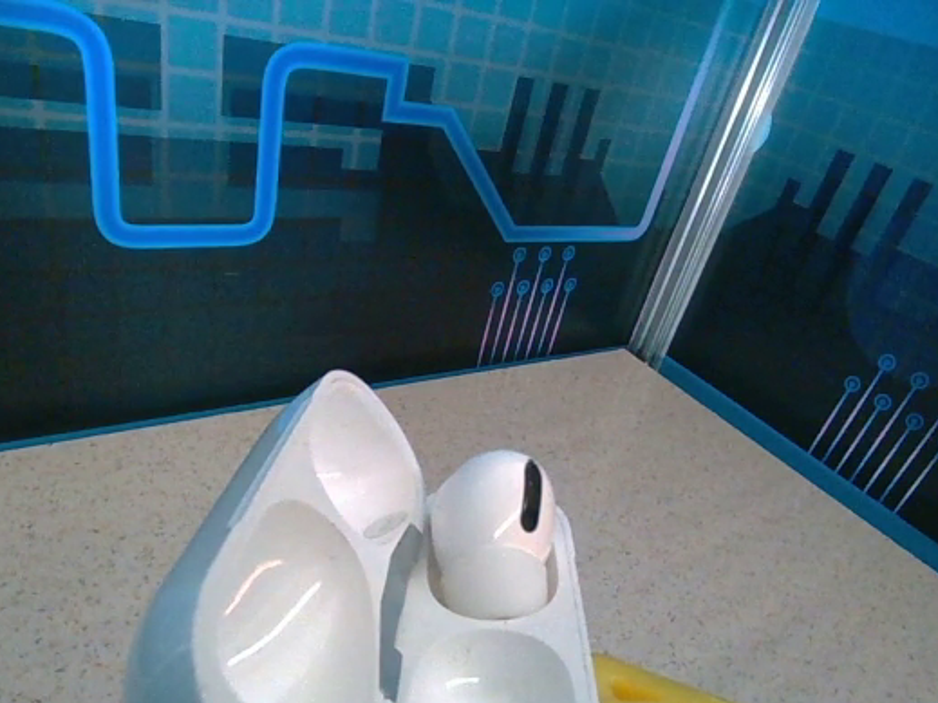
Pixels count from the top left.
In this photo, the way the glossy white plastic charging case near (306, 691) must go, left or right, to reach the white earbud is right.
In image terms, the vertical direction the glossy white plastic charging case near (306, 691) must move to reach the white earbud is up.
